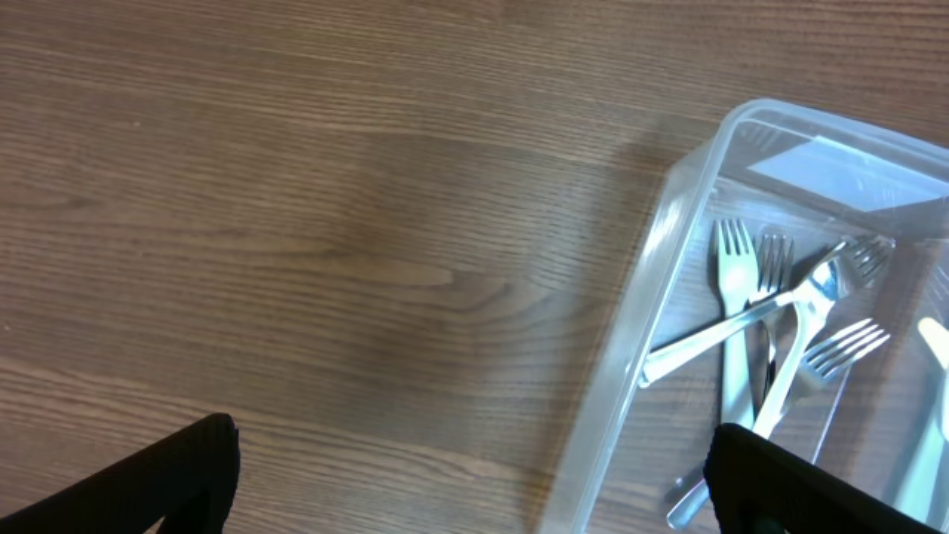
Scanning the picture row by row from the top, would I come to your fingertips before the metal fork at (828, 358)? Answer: No.
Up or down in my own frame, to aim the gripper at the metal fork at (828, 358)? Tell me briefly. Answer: Go down.
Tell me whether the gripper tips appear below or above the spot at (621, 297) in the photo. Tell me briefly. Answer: The gripper tips appear below the spot at (621, 297) in the photo.
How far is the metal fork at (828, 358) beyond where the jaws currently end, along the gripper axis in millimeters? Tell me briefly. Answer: It's 194 millimeters.
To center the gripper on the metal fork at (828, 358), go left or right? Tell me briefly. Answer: From what I can see, right.
